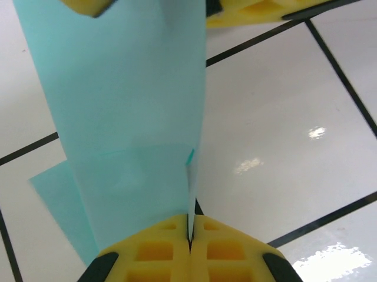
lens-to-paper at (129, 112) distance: 12.6 cm.
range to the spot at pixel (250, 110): 12.4 cm.
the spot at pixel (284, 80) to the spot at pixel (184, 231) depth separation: 4.9 cm.
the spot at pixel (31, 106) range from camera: 13.3 cm.
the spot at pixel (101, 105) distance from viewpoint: 12.5 cm.
